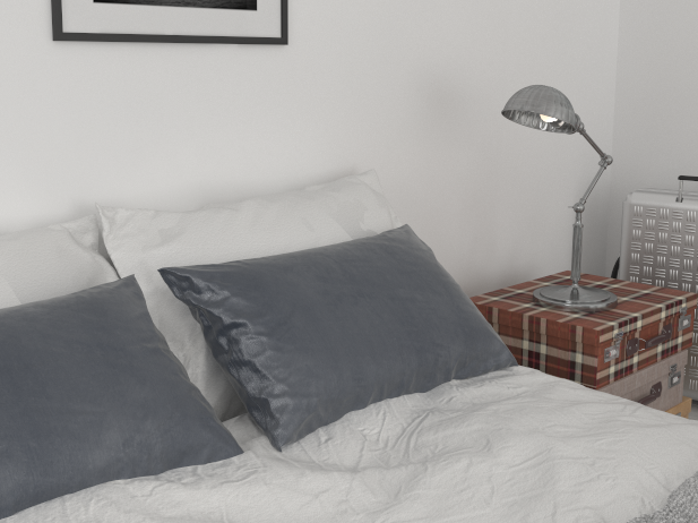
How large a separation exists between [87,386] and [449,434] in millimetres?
758

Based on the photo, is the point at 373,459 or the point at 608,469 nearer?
the point at 608,469

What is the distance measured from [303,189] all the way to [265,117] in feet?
0.75

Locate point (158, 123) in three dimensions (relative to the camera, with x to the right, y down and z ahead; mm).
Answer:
(-482, -350, 2550)

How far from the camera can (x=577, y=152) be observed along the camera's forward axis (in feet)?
13.2

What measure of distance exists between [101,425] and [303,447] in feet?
1.51

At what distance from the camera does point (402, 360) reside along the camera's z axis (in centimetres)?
229

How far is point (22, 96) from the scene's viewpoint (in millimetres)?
2274

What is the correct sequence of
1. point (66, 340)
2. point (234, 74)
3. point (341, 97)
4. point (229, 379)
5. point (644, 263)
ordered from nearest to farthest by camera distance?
point (66, 340) < point (229, 379) < point (234, 74) < point (341, 97) < point (644, 263)

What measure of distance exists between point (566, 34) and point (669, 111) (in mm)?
560

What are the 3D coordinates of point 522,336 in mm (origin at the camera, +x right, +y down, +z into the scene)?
(538, 233, 3111)

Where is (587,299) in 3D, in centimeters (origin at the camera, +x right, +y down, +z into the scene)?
(75, 12, 314)

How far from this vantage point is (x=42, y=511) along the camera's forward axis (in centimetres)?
166

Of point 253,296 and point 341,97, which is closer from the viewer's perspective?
point 253,296

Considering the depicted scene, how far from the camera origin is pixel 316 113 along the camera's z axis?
2944 mm

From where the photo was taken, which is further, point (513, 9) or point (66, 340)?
point (513, 9)

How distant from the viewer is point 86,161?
95.2 inches

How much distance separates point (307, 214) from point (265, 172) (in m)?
0.30

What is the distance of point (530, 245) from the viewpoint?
12.7 feet

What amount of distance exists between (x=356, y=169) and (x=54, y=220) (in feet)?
3.40

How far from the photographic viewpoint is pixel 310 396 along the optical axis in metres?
2.09

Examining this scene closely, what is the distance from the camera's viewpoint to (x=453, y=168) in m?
3.45

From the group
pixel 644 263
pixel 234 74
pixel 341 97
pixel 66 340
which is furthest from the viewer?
pixel 644 263
